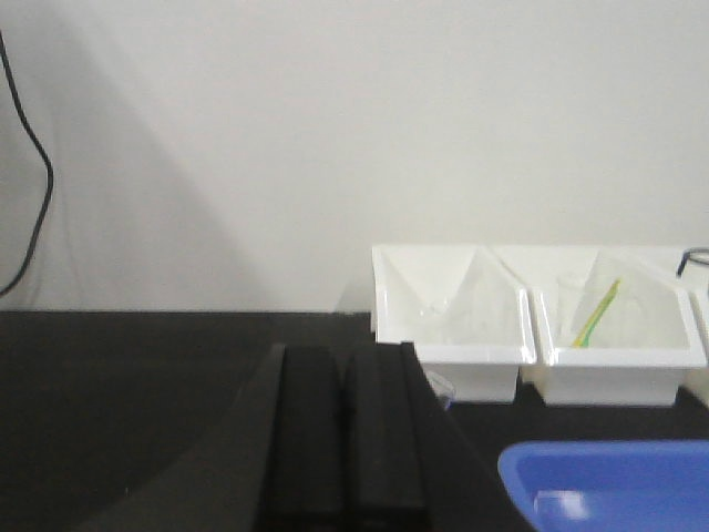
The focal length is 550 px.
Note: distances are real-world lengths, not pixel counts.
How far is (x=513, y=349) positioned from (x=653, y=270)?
0.709 ft

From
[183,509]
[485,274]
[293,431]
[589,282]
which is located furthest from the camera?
[589,282]

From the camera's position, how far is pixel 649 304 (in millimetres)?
579

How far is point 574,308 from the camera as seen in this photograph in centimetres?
72.6

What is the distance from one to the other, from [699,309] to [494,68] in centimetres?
39.0

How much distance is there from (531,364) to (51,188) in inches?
26.88

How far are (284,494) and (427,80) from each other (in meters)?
0.73

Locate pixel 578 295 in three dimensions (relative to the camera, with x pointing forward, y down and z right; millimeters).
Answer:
(729, 69, 317)

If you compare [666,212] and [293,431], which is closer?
[293,431]

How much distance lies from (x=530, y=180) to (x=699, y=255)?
0.740 feet

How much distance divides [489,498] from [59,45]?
847 millimetres

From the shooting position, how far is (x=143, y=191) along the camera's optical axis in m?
0.79

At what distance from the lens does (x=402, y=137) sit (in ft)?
2.50

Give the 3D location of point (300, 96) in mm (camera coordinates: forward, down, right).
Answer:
(755, -203, -56)

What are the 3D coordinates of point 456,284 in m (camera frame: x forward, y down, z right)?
(0.739, 0.056, 0.157)

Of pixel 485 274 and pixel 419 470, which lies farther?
pixel 485 274

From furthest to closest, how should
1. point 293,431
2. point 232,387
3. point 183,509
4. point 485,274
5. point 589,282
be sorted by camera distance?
1. point 589,282
2. point 485,274
3. point 232,387
4. point 293,431
5. point 183,509

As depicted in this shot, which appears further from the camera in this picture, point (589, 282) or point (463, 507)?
point (589, 282)

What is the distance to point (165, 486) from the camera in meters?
0.07

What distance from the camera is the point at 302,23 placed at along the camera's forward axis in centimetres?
73.4

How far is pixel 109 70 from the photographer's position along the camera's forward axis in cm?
75.7

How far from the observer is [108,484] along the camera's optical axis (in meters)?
0.44

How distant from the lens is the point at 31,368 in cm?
63.9
